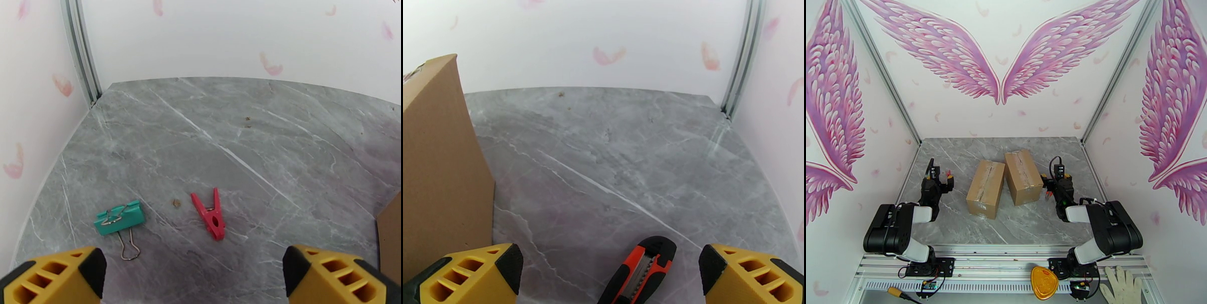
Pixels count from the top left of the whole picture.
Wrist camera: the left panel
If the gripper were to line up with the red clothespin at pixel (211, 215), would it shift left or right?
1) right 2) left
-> 1
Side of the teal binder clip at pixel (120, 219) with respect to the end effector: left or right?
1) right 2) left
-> 2
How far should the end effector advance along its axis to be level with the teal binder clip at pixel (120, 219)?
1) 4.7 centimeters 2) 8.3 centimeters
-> 2
